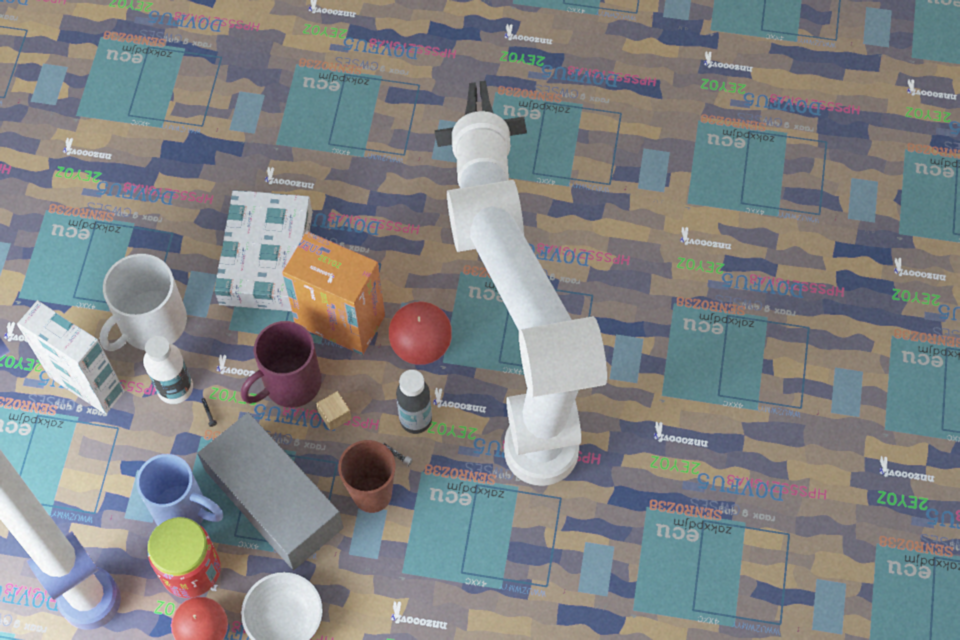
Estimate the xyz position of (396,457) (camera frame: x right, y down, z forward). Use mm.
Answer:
(-108, 178, 2175)

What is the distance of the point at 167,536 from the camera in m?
2.026

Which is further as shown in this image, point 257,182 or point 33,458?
point 257,182

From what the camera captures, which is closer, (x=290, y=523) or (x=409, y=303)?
(x=290, y=523)

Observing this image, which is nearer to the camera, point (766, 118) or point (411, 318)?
point (411, 318)

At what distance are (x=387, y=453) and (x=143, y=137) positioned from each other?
0.640 m

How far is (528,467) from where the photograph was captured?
7.009 feet

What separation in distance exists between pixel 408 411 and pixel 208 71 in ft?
2.113

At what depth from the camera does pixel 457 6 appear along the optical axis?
2.479 meters

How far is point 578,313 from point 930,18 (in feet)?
2.337

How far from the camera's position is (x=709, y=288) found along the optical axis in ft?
7.482

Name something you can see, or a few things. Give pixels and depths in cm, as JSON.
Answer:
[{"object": "mug", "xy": [142, 295], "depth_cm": 227.7}]

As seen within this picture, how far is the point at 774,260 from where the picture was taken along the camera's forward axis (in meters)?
2.298

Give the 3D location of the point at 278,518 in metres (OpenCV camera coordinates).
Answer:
(-0.249, 0.246, 2.075)

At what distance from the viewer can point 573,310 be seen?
7.441ft

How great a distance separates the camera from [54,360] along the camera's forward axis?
2124mm

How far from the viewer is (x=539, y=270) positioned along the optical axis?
1.857 m

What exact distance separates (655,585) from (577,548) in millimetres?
108
